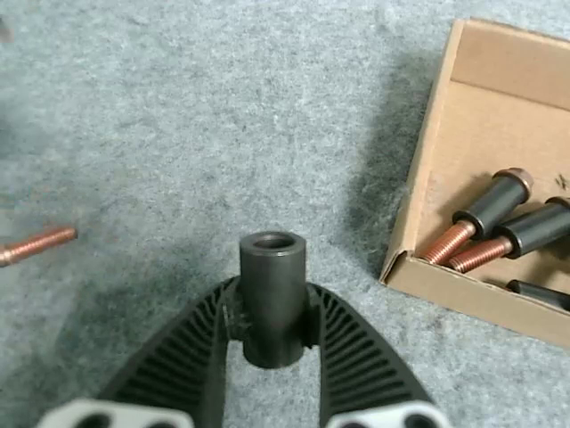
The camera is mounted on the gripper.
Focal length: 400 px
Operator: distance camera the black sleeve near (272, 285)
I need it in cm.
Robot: About 10.7 centimetres
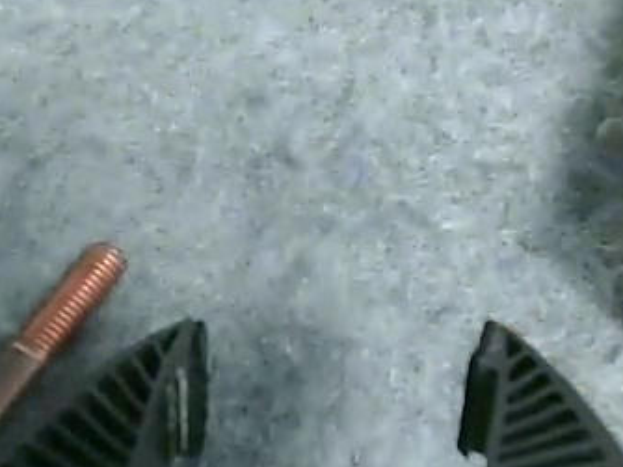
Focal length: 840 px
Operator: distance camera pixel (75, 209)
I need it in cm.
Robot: About 18.8 centimetres
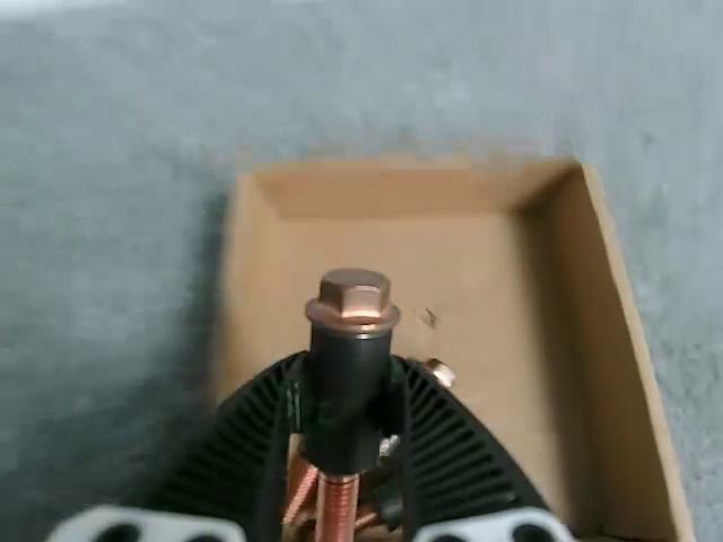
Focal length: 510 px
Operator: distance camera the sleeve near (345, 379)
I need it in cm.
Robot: About 11.7 centimetres
